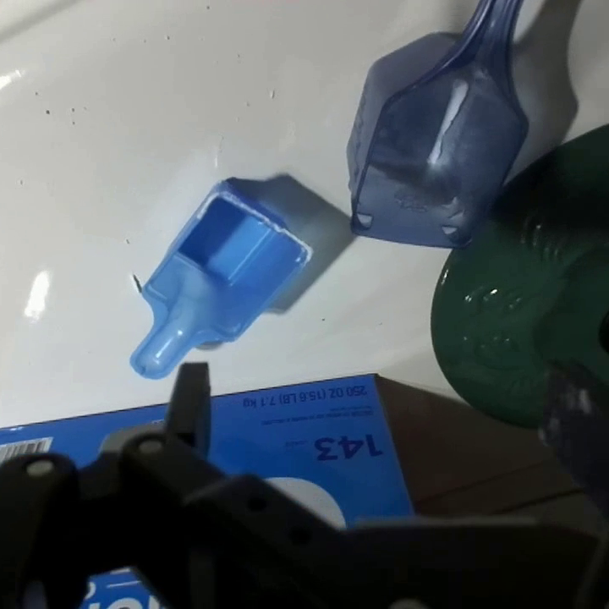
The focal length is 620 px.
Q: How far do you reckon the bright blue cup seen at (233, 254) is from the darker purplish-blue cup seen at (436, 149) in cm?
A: 14.2 centimetres
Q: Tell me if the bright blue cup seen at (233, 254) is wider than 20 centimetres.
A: no
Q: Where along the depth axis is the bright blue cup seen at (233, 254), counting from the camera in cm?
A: 36.9 centimetres
